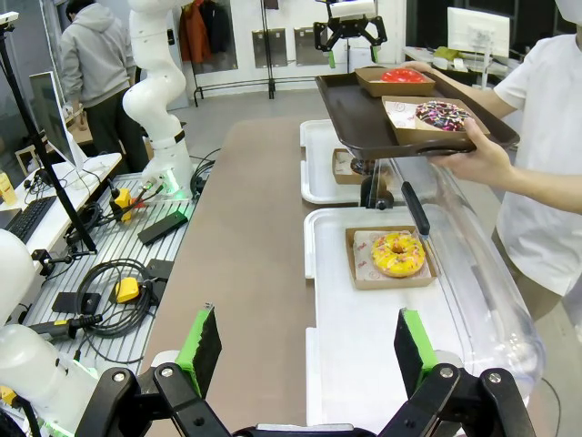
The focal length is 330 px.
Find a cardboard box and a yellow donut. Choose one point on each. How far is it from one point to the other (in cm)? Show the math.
Cardboard box: pixel (409, 134), depth: about 44.2 cm
Yellow donut: pixel (398, 255), depth: about 53.4 cm
Offset in the image plane: about 18.1 cm
Depth offset = 53.4 - 44.2 = 9.2 cm
Distance = sqrt(offset in the image plane^2 + depth offset^2) = sqrt(18.1^2 + 9.2^2) = 20.3 cm
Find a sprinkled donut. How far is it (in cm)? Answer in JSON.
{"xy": [443, 116], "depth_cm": 45.5}
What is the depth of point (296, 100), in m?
3.840
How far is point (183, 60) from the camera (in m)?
3.752
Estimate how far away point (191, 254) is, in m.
0.628
